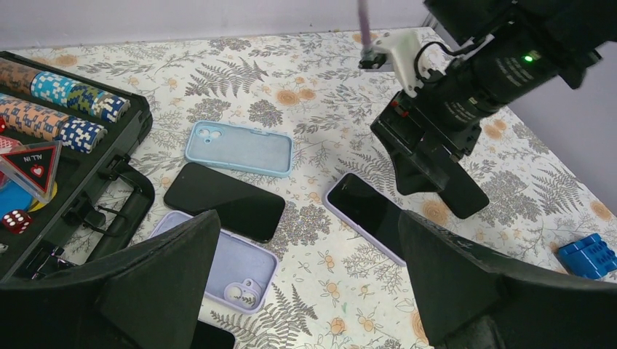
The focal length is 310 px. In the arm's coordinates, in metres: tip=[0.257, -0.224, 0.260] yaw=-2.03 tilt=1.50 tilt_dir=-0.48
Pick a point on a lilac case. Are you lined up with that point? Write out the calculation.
Lilac case: pixel (245, 265)
Where the gripper would land if lowered vertically: (254, 323)
Error right in the image ≈ -0.018 m
Error up in the image ≈ 0.064 m
Image right, in the arm's axes = (cos(yaw), sin(yaw)) = (cos(-2.03), sin(-2.03)) = (-0.443, -0.896)
Image up, in the arm's axes = (-sin(yaw), cos(yaw)) = (0.896, -0.443)
Move = error right × image right + error up × image up = -0.018 × (-0.443, -0.896) + 0.064 × (0.896, -0.443) = (0.065, -0.012) m
Target = tip + move = (0.257, -0.224) + (0.065, -0.012) = (0.322, -0.236) m
Length of the move = √(0.065² + (-0.012)²) = 0.066 m
Lined up (within 0.02 m)? 0.066 ≥ 0.02, so no
